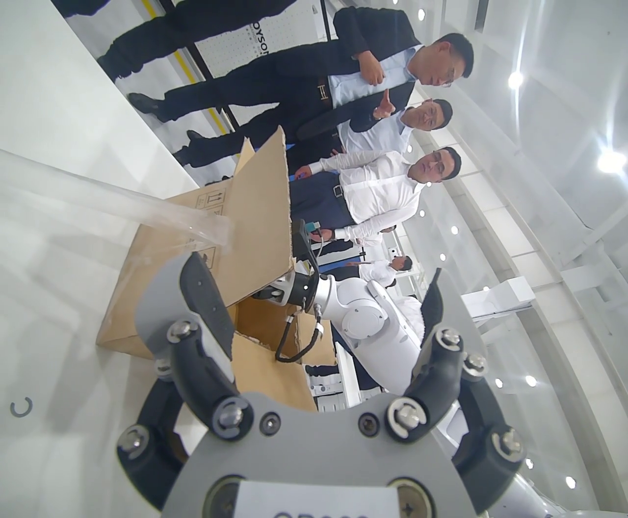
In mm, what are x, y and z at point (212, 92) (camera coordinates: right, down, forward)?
(-578, -912, 1230)

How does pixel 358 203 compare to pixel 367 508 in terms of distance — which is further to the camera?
pixel 358 203

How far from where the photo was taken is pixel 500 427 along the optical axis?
0.204ft

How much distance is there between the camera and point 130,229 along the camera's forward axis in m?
0.35

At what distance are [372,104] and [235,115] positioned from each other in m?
1.49

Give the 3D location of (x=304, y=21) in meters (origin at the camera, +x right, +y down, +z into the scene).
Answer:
(-0.106, -1.785, 1.648)

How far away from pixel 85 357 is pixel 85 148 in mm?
277

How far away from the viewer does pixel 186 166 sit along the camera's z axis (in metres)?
1.52

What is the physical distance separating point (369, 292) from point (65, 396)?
0.41 m

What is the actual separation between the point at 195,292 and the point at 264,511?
7.2 cm

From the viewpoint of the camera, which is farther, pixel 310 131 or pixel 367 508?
pixel 310 131

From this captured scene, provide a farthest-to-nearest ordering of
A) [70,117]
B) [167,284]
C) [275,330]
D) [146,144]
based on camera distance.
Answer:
[275,330] → [146,144] → [70,117] → [167,284]

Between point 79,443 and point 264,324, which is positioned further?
point 264,324

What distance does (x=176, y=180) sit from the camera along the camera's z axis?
1.571ft

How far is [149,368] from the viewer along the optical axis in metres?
0.33

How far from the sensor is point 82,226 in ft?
0.93

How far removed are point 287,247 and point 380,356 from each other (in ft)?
1.01

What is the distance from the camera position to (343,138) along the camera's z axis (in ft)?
4.40

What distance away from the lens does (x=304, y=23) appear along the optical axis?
166.0cm

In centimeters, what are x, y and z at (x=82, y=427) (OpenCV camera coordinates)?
(-25.4, 18.1, 22.8)

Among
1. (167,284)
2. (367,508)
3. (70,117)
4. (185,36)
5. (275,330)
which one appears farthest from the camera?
(185,36)

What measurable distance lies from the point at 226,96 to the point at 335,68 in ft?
1.97

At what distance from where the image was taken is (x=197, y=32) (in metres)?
0.97
